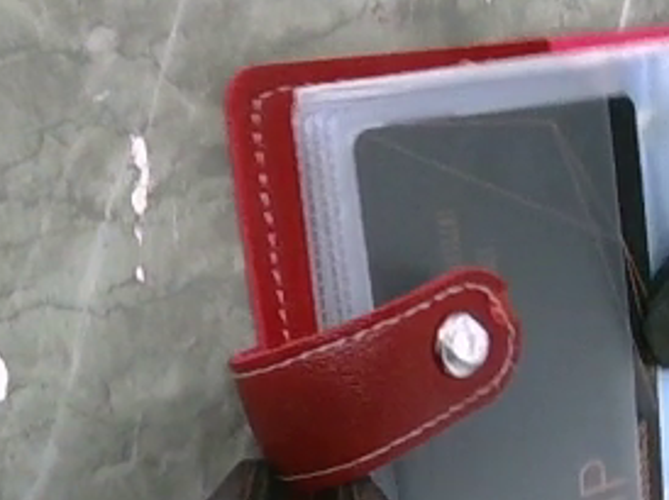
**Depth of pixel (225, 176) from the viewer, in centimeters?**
Estimated at 14.6 centimeters.

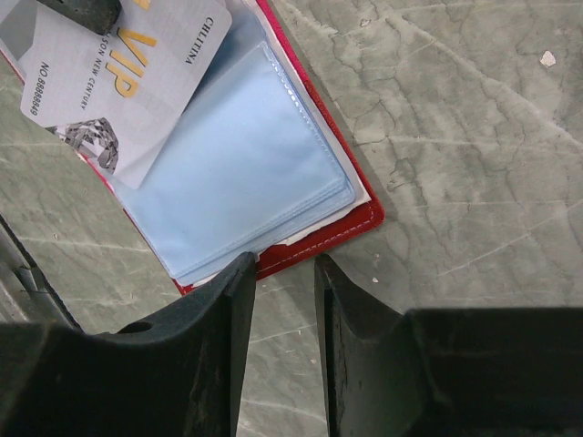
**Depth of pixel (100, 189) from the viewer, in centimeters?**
Estimated at 16.6 centimeters.

